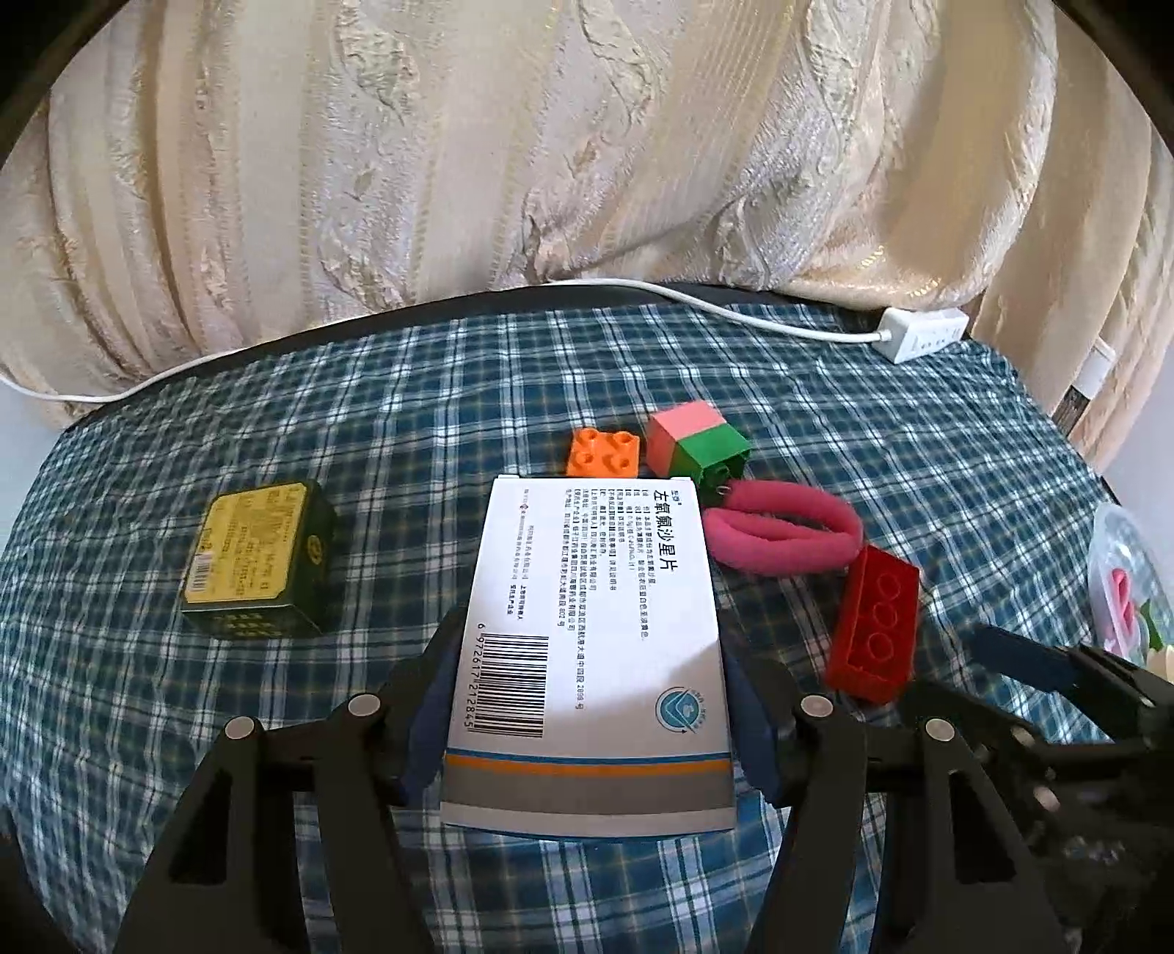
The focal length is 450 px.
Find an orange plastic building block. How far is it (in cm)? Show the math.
Pixel: (596, 452)
Edges: (570, 451), (638, 455)
Span in pixels = √((638 - 570)² + (455 - 451)²) = 68 px
Actual span ≈ 3.2 cm
Depth = focal length · actual span / span in pixels = 450 · 3.2 / 68 = 21.2 cm
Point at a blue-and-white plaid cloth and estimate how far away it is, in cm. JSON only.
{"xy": [960, 478], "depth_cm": 23.4}
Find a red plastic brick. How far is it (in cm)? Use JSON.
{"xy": [874, 641], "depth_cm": 14.5}
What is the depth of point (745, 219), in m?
0.29
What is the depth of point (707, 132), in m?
0.23
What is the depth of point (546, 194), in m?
0.29
